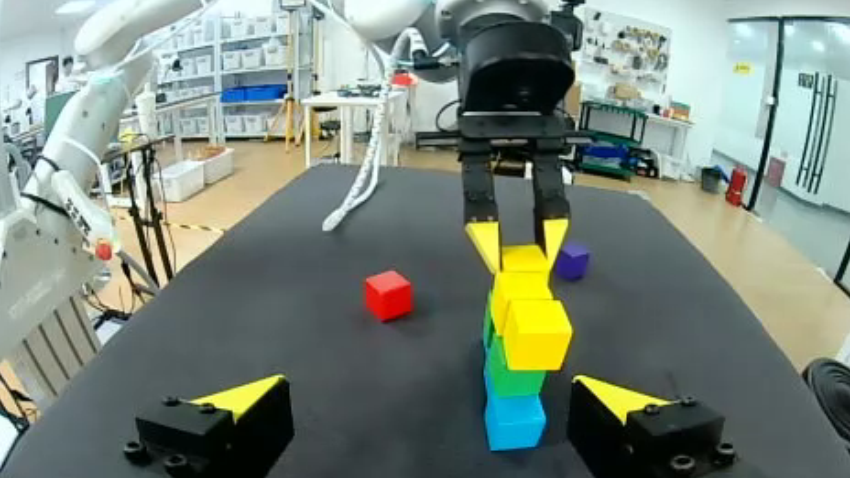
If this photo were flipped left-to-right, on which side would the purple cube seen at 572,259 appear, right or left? left
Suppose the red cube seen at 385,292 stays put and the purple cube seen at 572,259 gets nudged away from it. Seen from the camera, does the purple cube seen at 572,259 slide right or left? right
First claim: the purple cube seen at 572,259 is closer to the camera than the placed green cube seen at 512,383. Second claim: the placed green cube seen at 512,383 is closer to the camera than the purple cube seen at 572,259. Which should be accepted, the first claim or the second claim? the second claim
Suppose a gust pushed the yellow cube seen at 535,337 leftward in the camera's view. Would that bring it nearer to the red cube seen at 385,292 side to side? yes
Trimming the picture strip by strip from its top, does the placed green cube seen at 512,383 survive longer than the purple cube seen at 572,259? yes
